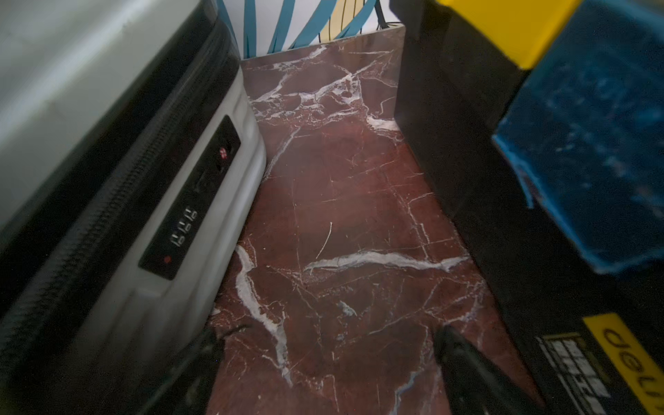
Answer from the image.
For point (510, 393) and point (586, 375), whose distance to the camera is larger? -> point (586, 375)
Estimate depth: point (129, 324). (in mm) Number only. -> 109
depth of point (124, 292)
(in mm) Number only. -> 104
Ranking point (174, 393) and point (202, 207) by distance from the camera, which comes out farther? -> point (202, 207)
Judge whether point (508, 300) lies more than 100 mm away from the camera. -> yes
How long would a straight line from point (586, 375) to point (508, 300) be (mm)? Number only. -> 45
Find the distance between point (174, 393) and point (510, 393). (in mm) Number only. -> 94
